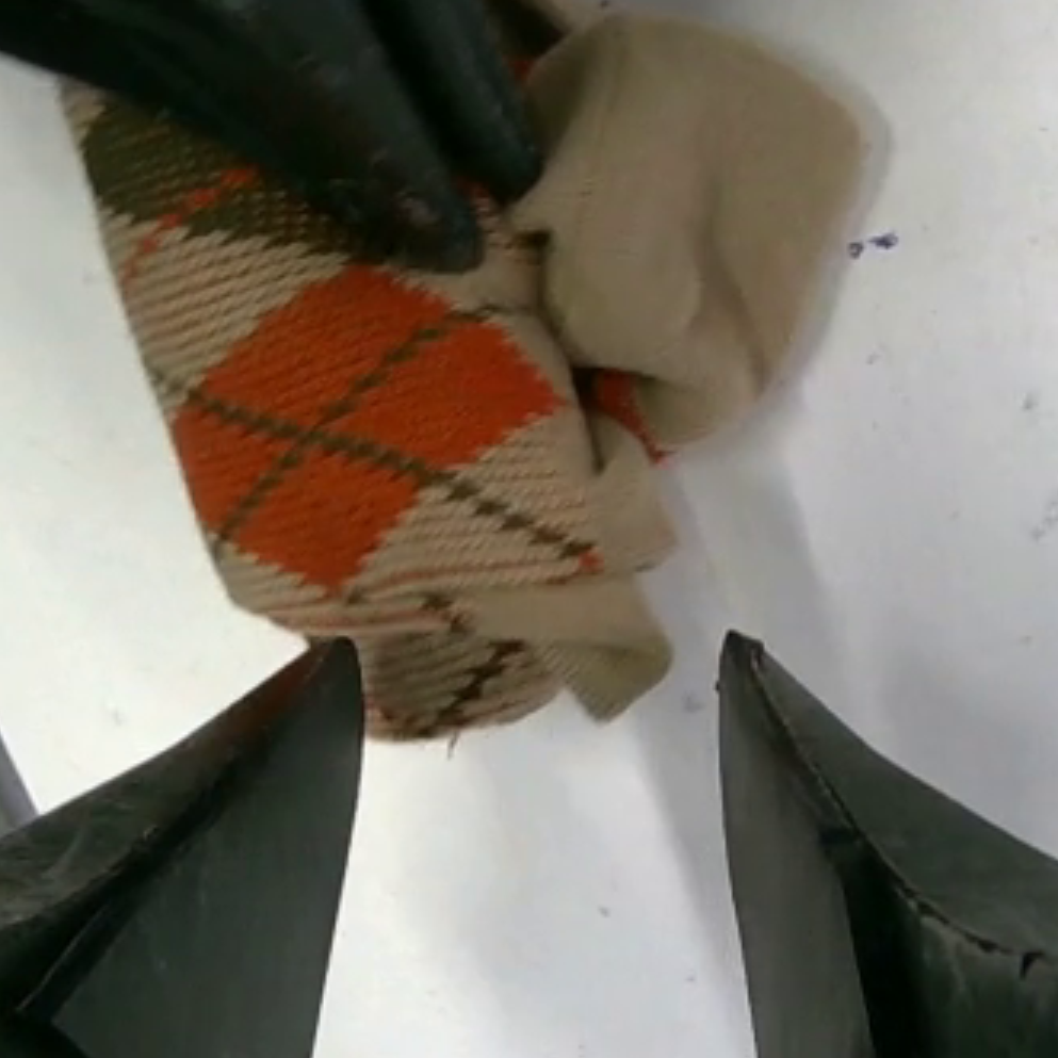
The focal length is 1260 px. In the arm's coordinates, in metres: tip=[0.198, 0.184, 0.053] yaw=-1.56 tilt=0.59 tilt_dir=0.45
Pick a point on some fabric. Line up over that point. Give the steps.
Fabric: pixel (413, 455)
Going straight down, the gripper lands at: (533, 670)
Gap right in the image ~ -0.015 m
Gap up in the image ~ 0.026 m
Image right, in the arm's axes = (cos(yaw), sin(yaw)) = (cos(-1.56), sin(-1.56)) = (0.011, -1.000)
Image up, in the arm's axes = (-sin(yaw), cos(yaw)) = (1.000, 0.011)
Move = gap right * image right + gap up * image up = -0.015 * (0.011, -1.000) + 0.026 * (1.000, 0.011) = (0.026, 0.015) m
Goal = tip + move = (0.198, 0.184) + (0.026, 0.015) = (0.224, 0.199) m
Length of the move = sqrt(0.026**2 + 0.015**2) = 0.030 m
Lined up before moving (within 0.02 m)? 0.030 >= 0.02, so no
